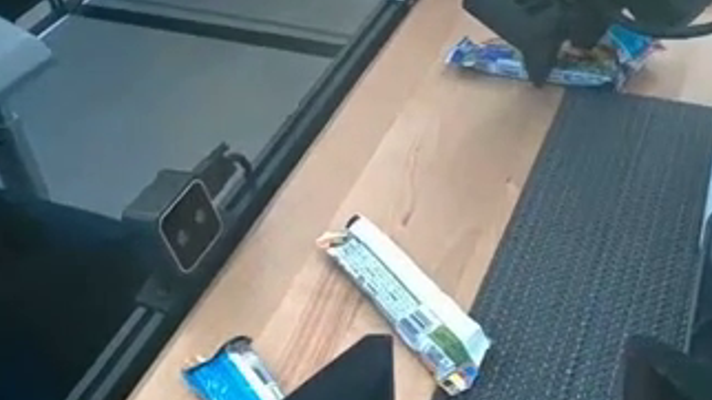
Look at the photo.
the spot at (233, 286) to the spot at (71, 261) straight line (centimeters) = 12
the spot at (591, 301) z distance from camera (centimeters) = 38
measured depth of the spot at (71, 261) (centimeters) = 48
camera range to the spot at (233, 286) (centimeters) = 43
